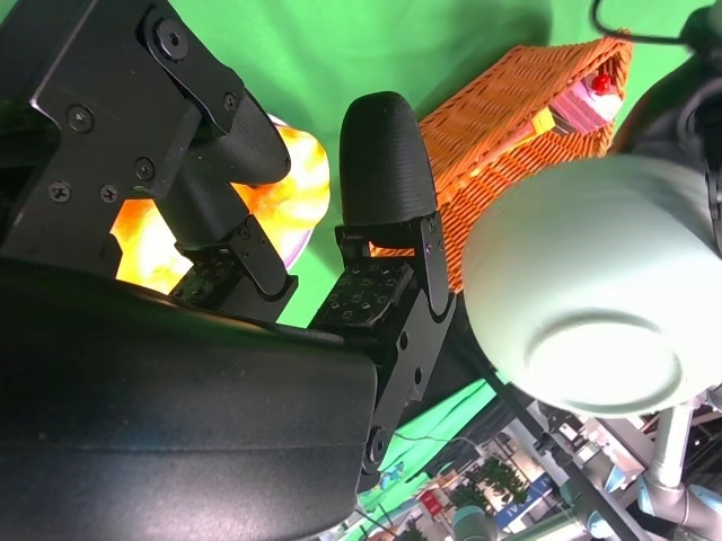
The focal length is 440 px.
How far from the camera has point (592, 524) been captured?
1.204 meters

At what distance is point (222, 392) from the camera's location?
5.4 centimetres

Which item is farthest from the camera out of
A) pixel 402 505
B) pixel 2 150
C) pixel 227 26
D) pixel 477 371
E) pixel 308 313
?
pixel 402 505

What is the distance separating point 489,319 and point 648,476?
1550 mm

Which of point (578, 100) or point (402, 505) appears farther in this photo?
point (402, 505)

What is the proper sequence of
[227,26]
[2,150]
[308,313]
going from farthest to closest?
[308,313] > [227,26] > [2,150]

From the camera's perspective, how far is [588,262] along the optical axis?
0.245 metres

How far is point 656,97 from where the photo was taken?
0.258 metres

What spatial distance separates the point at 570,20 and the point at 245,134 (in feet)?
1.455

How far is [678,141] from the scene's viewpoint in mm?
256

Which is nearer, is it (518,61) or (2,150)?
(2,150)

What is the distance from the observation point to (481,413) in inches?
41.16

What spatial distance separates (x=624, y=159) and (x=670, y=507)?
162.2 cm

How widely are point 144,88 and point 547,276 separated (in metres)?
0.238

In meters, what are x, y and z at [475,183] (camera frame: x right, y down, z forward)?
(0.117, -0.093, 0.471)

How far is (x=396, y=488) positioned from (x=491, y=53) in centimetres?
111.2

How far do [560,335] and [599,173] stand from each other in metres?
0.099

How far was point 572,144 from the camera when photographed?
460 millimetres

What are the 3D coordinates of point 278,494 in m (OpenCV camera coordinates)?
(-0.013, 0.032, 0.062)

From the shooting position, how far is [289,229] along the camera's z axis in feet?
0.942

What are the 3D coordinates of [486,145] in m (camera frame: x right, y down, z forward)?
(0.088, -0.091, 0.321)

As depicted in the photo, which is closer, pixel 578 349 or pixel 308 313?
pixel 578 349

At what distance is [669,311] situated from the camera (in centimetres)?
24.0
